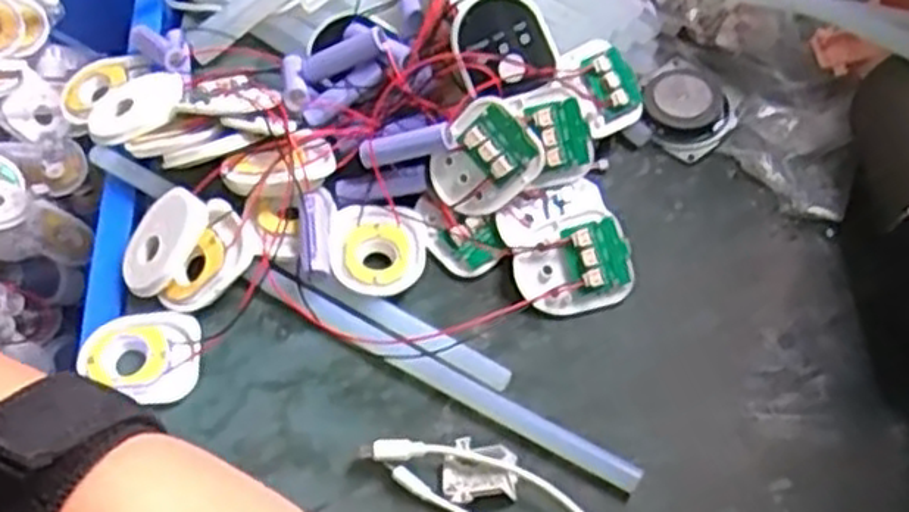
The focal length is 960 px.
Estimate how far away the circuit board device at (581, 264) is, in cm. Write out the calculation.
Endpoints: (512, 266), (634, 266)
True span ≈ 6.1 cm
Apparent span = 634 − 512 = 122 px
Distance = focal length × true span / apparent span = 960 × 6.1 / 122 = 48.0 cm
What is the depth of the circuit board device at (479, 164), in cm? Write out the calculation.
Endpoints: (441, 202), (524, 124)
True span ≈ 5.8 cm
Apparent span = √((524 − 441)² + (202 − 124)²) = 114 px
Distance = focal length × true span / apparent span = 960 × 5.8 / 114 = 48.8 cm
